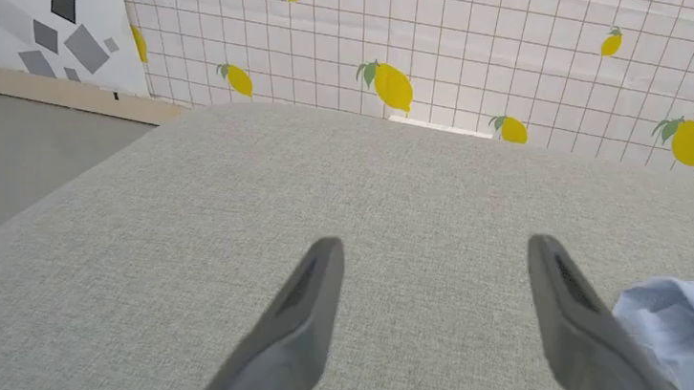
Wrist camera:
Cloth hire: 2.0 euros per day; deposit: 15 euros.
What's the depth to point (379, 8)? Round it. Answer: Roughly 87 cm
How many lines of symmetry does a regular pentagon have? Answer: A regular pentagon has five lines of symmetry.
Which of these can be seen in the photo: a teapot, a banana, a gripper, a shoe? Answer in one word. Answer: Gripper
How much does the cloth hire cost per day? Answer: 2.0 euros per day
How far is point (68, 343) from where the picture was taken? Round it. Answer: Roughly 23 cm
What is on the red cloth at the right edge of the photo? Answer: The cloth is light blue, not red, and nothing is visible on it.
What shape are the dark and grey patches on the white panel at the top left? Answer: They are four-sided, like tilted squares or diamonds.
